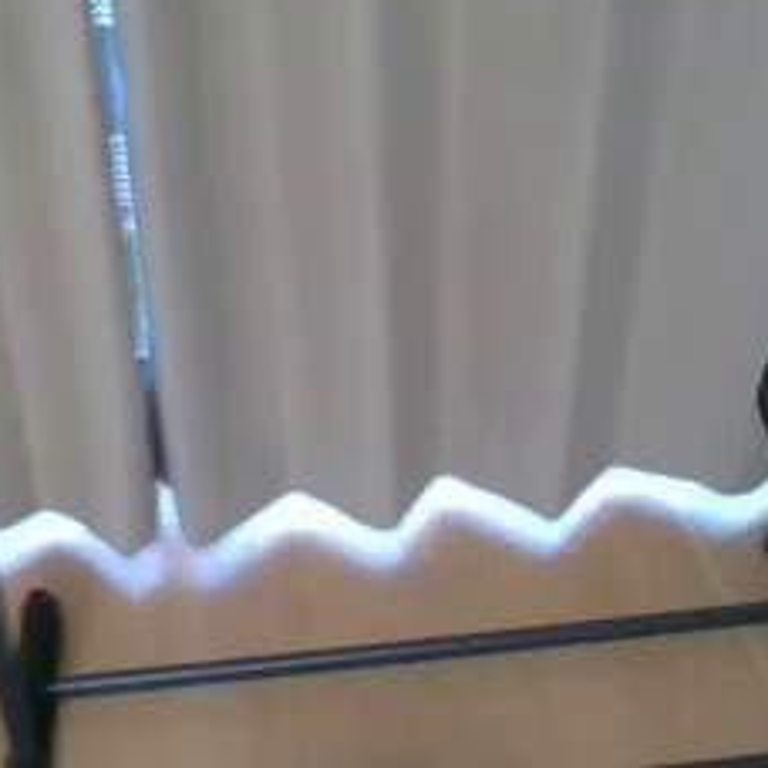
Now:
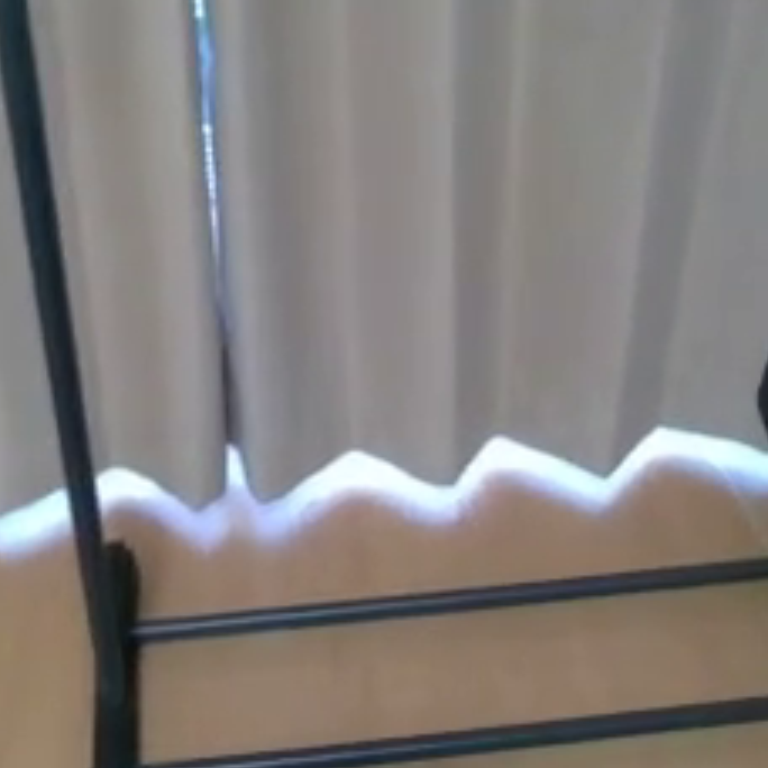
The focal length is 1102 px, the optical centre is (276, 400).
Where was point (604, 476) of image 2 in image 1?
[554, 519]
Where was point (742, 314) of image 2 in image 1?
[698, 347]
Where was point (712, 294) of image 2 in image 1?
[663, 329]
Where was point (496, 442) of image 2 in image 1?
[442, 483]
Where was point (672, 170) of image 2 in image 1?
[614, 201]
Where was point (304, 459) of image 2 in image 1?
[240, 501]
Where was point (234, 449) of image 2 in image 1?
[167, 490]
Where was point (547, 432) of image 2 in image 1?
[494, 473]
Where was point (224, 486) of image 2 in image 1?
[155, 530]
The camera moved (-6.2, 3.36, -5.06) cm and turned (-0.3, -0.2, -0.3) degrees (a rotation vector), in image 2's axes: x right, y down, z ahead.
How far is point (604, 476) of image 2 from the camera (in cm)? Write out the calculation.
In image 1: (554, 519)
Lens distortion: small
Without the rotation = (554, 519) rotated by (0.3, 0.2, 0.3) degrees = (557, 515)
Parallax in x = 557 - 604 = -47 px
Pixels from centre = 557 - 276 = 281 px
Depth = (focal length * move right - pixels from centre * move ahead) / parallax = (1102 * (-6.2) - 281 * (-5.06)) / (-47) = (-6832.4 - (-1421.86)) / (-47) = -5410.54 / (-47) = 115.1 cm
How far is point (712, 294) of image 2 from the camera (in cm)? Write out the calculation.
In image 1: (663, 329)
Lens distortion: small
Without the rotation = (663, 329) rotated by (0.3, 0.2, 0.3) degrees = (668, 325)
Parallax in x = 668 - 712 = -44 px
Pixels from centre = 668 - 276 = 392 px
Depth = (focal length * move right - pixels from centre * move ahead) / parallax = (1102 * (-6.2) - 392 * (-5.06)) / (-44) = (-6832.4 - (-1983.52)) / (-44) = -4848.88 / (-44) = 110.2 cm
